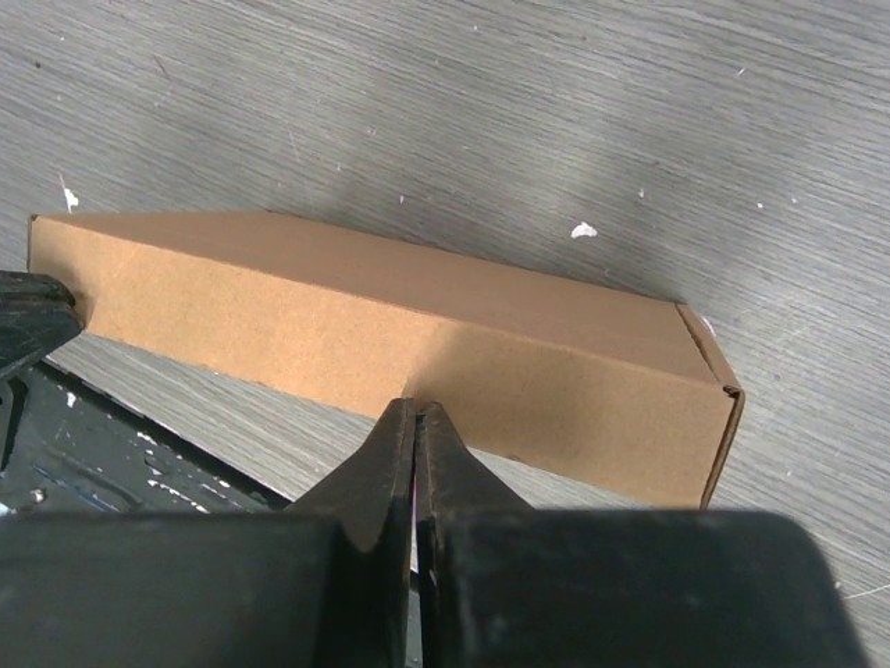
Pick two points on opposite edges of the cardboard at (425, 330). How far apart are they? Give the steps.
Physical size: about 19.1 cm
Endpoints: (44, 215), (734, 425)
Apparent size = sqrt((734 - 44)^2 + (425 - 215)^2) = 721 px
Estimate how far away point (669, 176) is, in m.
0.242
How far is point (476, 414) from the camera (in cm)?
14.5
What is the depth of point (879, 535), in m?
0.244
